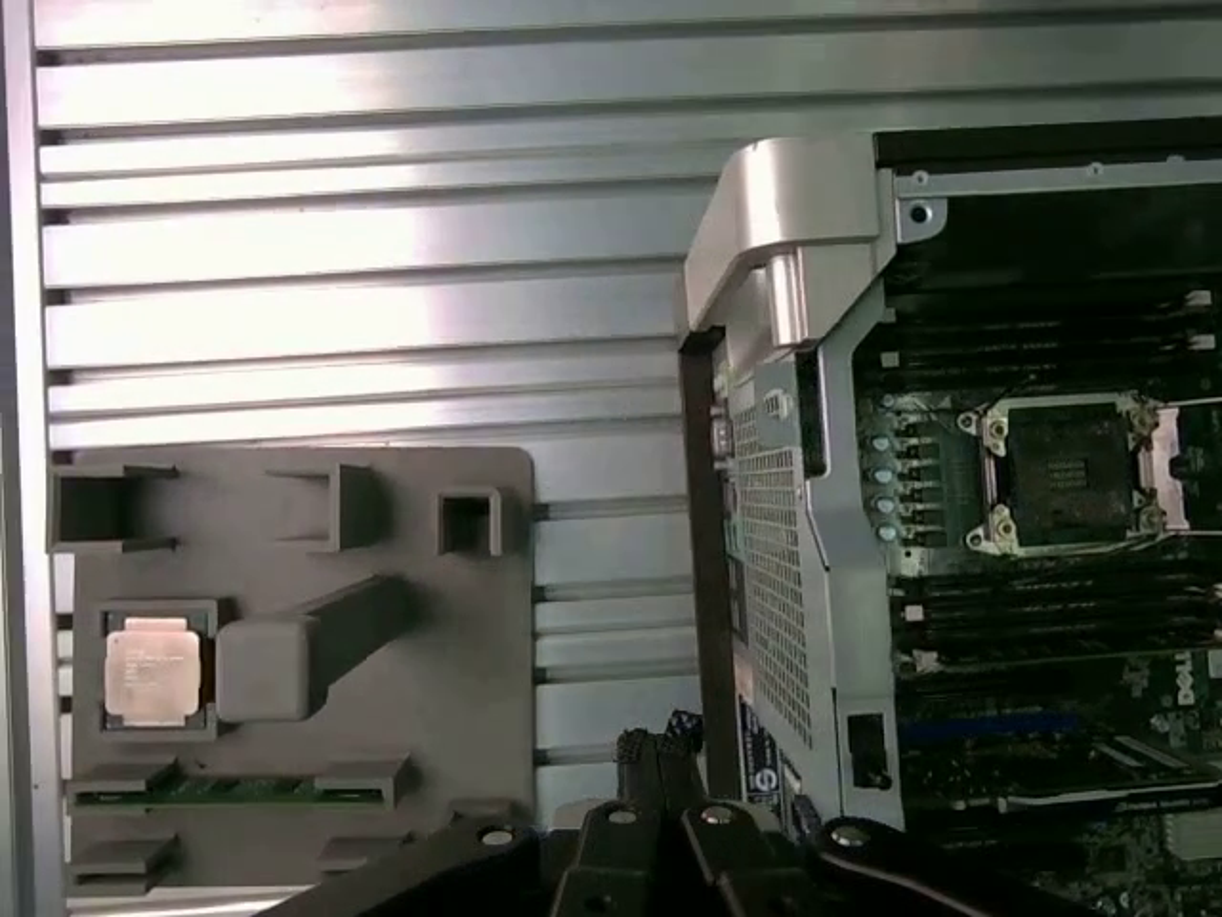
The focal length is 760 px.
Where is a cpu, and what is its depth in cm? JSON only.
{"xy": [155, 673], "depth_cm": 34.3}
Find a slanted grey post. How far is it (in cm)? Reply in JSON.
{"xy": [316, 640], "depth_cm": 23.2}
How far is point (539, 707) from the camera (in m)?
0.368
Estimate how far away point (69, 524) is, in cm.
32.8
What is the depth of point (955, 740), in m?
0.336
